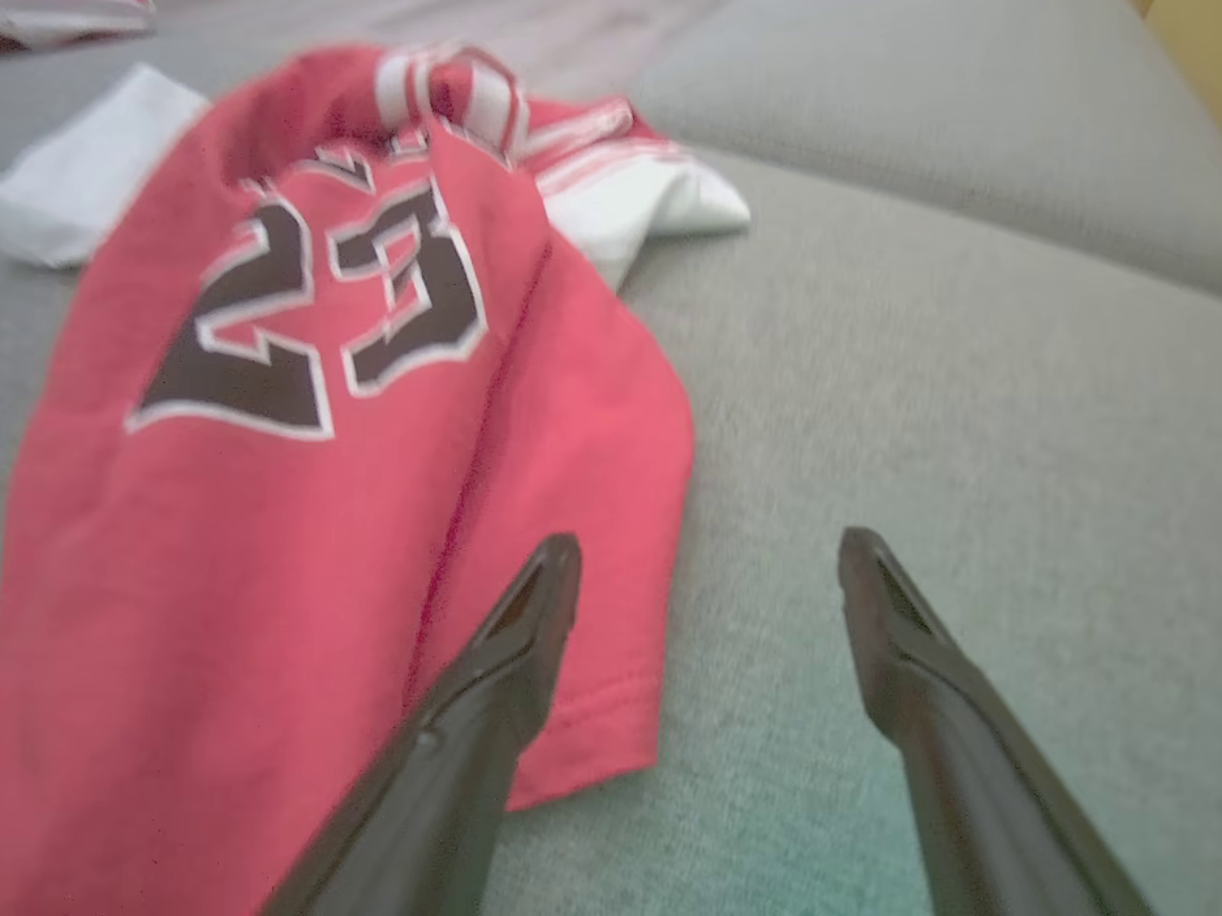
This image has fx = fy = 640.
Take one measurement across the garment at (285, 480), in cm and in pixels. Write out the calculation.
True size ≈ 15.9 cm
Edges: (12, 480), (685, 480)
Size in pixels = 685 - 12 = 673 px
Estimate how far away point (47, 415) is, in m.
0.153
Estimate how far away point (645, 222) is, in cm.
22.7
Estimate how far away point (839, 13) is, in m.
0.599
